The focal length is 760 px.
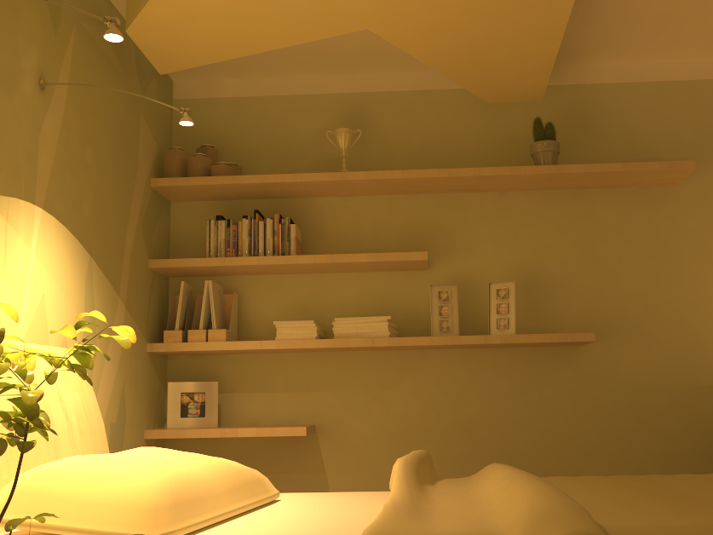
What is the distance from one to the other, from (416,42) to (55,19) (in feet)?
4.53

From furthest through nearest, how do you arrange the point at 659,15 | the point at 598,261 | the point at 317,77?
the point at 317,77
the point at 598,261
the point at 659,15

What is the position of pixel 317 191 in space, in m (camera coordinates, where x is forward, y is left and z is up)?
(3.83, 0.20, 0.38)

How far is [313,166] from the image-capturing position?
3975 mm

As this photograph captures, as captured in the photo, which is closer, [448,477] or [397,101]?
[448,477]

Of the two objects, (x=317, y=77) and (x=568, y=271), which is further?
(x=317, y=77)

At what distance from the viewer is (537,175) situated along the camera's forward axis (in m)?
3.60

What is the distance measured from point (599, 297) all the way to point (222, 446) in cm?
202

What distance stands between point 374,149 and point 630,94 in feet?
4.48

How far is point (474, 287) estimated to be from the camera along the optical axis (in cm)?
380

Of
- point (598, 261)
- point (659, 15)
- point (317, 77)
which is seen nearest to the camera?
point (659, 15)

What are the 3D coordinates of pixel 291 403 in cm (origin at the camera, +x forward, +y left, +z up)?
(377, 32, -68)

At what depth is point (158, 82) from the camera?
153 inches

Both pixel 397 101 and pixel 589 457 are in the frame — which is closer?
pixel 589 457

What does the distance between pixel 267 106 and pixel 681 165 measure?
6.91 ft

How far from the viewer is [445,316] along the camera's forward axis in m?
3.61

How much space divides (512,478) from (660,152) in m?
2.50

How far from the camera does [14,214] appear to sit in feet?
8.05

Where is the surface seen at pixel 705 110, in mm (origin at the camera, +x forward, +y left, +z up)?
(3854, -1804, 812)

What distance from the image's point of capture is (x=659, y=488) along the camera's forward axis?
212cm

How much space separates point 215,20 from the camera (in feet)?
9.70

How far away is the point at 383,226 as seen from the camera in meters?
3.89

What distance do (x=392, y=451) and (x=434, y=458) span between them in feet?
0.70
